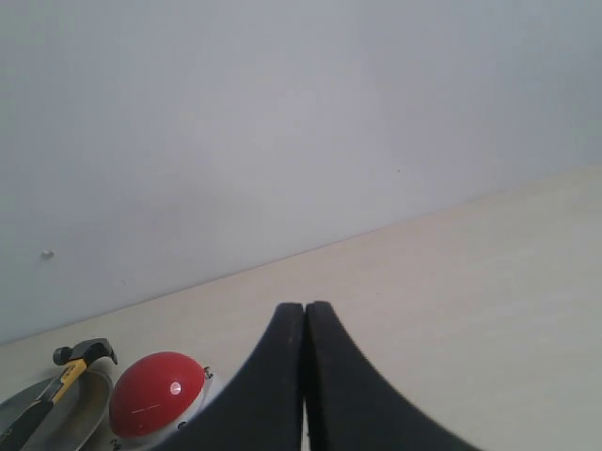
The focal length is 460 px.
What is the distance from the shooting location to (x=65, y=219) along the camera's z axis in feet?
2.20

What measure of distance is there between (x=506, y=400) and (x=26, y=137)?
62.9 cm

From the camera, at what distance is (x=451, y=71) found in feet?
1.91

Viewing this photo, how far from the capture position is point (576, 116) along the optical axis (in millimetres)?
603

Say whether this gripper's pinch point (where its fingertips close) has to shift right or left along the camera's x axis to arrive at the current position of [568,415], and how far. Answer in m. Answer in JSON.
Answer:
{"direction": "right", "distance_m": 0.183}

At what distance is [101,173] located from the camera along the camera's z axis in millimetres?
640

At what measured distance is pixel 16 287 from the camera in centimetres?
71.8

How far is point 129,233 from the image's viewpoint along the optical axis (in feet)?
2.23

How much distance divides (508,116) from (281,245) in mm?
353

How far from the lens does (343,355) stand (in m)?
0.09

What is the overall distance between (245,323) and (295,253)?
0.501 ft

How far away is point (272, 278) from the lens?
65.4 centimetres

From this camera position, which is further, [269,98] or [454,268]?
[269,98]

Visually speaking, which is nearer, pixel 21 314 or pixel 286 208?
pixel 286 208

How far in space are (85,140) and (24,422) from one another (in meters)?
0.34

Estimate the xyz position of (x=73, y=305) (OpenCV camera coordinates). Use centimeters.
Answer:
(-35.3, 15.3, 73.2)

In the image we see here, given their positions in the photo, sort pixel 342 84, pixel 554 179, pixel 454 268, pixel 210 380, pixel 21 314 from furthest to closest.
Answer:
1. pixel 21 314
2. pixel 554 179
3. pixel 342 84
4. pixel 454 268
5. pixel 210 380

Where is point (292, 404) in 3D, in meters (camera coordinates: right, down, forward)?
(-0.001, 0.031, 0.073)

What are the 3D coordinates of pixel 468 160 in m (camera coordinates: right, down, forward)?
(0.228, -0.065, 0.628)

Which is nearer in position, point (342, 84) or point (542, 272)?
point (542, 272)

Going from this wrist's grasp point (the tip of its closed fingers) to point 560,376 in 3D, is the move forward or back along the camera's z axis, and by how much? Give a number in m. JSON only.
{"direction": "forward", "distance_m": 0.232}

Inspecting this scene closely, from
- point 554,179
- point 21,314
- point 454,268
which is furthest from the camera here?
point 21,314

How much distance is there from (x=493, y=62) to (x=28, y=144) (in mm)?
609

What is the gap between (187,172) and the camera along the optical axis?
0.64m

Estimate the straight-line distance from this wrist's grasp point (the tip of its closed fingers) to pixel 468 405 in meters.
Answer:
0.29

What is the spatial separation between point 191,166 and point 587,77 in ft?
1.71

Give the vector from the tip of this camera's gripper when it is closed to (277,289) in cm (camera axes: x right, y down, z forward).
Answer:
(-3.2, 7.6, 50.1)
